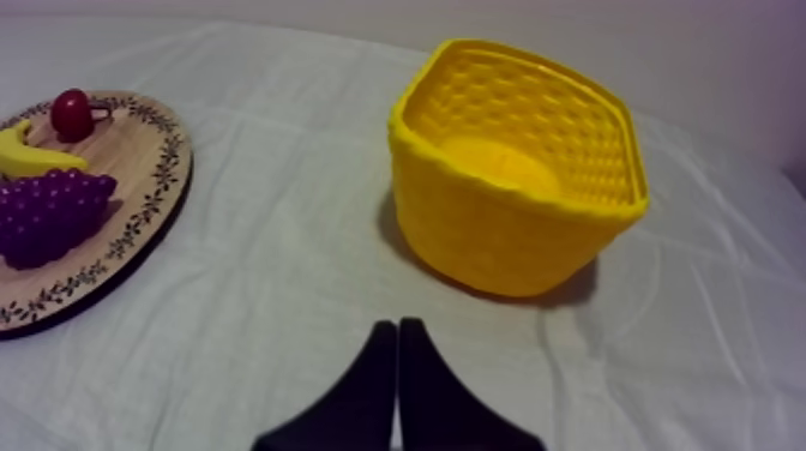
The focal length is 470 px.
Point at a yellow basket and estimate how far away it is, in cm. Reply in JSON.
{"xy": [522, 190], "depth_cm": 25.7}
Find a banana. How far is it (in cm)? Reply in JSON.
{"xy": [26, 162], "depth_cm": 29.6}
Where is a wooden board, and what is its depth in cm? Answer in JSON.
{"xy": [136, 149], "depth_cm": 36.8}
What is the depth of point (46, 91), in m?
0.421
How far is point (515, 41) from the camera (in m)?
0.598
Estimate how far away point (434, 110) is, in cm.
41.7
